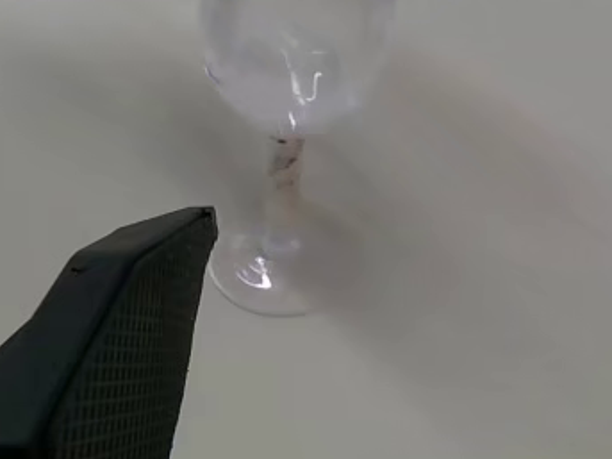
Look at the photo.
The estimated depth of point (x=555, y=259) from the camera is 355 mm.
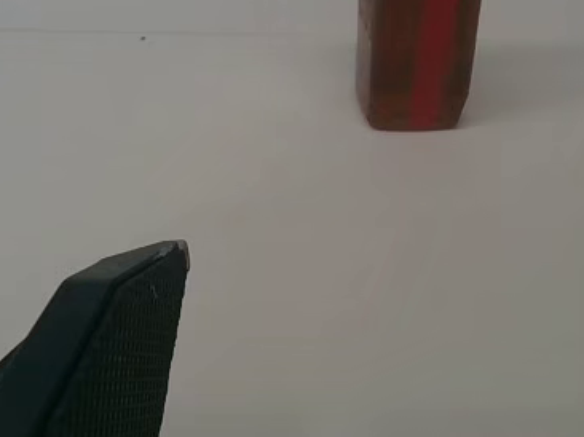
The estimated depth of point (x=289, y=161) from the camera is 247 mm.
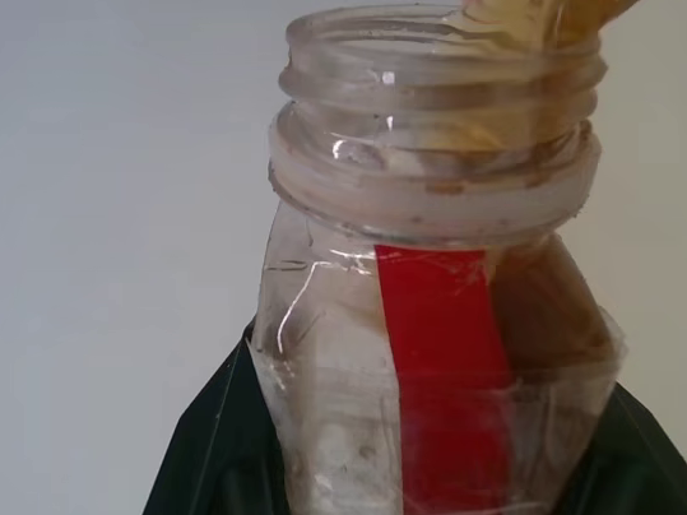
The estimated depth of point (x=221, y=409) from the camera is 68 mm.
